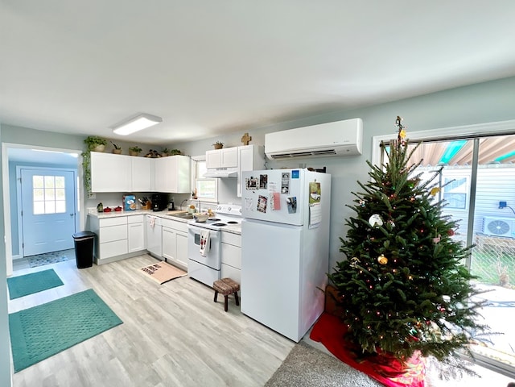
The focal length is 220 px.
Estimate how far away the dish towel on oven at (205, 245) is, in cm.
313.9
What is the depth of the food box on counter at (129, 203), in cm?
479.3
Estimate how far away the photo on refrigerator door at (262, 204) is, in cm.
237.7
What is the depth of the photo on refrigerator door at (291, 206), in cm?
214.6
